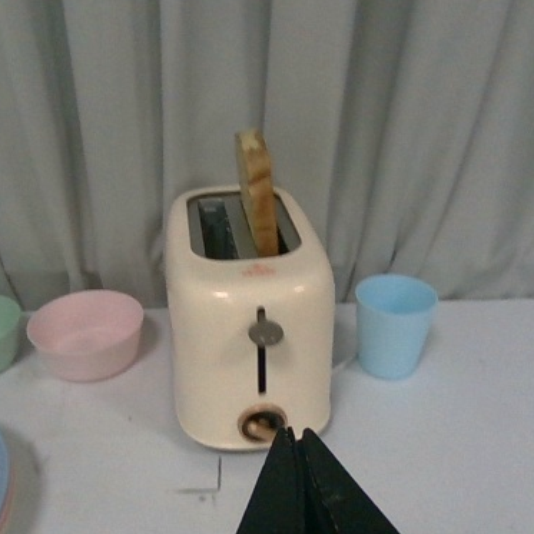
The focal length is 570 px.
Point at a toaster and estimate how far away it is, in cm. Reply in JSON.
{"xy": [251, 315], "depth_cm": 40.2}
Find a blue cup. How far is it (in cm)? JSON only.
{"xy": [388, 340], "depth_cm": 52.9}
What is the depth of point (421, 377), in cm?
56.3
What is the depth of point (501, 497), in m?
0.437
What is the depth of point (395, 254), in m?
0.624
